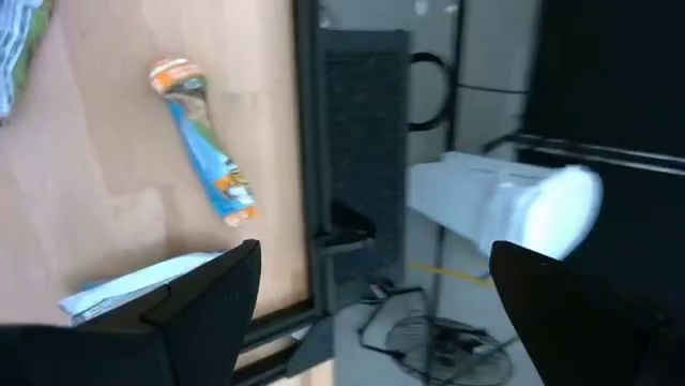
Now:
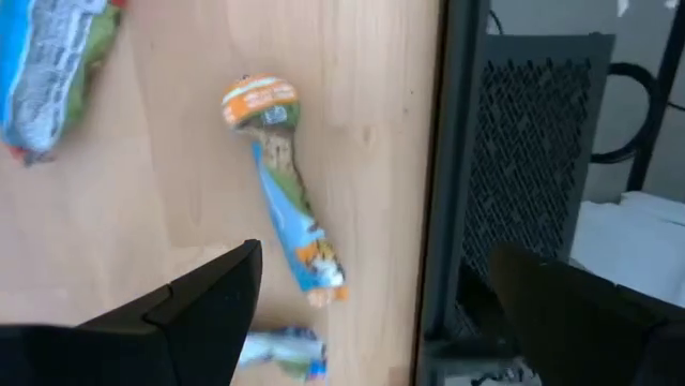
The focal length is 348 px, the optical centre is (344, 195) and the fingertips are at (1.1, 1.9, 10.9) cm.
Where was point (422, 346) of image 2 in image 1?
[312, 248]
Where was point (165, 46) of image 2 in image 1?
[93, 35]
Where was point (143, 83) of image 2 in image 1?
[76, 63]
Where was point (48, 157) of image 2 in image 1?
[6, 122]
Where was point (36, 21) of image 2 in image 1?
out of view
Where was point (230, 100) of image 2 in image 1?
[157, 74]
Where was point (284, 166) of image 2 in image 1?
[202, 118]
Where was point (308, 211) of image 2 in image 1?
[223, 150]
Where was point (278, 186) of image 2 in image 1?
[199, 133]
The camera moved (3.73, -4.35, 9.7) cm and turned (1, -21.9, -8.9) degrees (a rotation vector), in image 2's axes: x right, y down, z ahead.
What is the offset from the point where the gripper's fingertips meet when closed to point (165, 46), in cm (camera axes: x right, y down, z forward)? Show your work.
In image 1: (93, 35)
Lens distortion: small
With the camera's turn undone = (93, 35) rotated by (-1, 21.9, 8.9) degrees = (280, 45)
Parallax in x = 280 - 165 = 115 px
Pixels from centre = 280 - 344 = -64 px
Depth = (focal length * move right - pixels from centre * move ahead) / parallax = (348 * 3.73 - (-64) * 9.7) / 115 = (1298.04 - (-620.8)) / 115 = 1918.84 / 115 = 16.7 cm
Right of the camera = (x - centre x) * depth / focal length = (165 - 344) * 16.7 / 348 = -8.6 cm
Down from the camera = (y - centre y) * depth / focal length = (46 - 195) * 16.7 / 348 = -7.2 cm
From the fingertips = (right, down, depth) - fingertips = (-8.6, -7.2, 16.7) - (1.1, 1.9, 10.9) = (-9.7, -9.1, 5.8) cm
Between the fingers? no
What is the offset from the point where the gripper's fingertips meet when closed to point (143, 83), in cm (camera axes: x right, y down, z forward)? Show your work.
In image 1: (76, 63)
Lens distortion: small
With the camera's turn undone = (76, 63) rotated by (-1, 21.9, 8.9) degrees = (264, 68)
Parallax in x = 264 - 143 = 121 px
Pixels from centre = 264 - 344 = -80 px
Depth = (focal length * move right - pixels from centre * move ahead) / parallax = (348 * 3.73 - (-80) * 9.7) / 121 = (1298.04 - (-776)) / 121 = 2074.04 / 121 = 17.1 cm
Right of the camera ~ -10.0 cm
Down from the camera ~ -5.6 cm
From the fingertips = (right, down, depth) - fingertips = (-10.0, -5.6, 17.1) - (1.1, 1.9, 10.9) = (-11.1, -7.5, 6.2) cm
Between the fingers? no
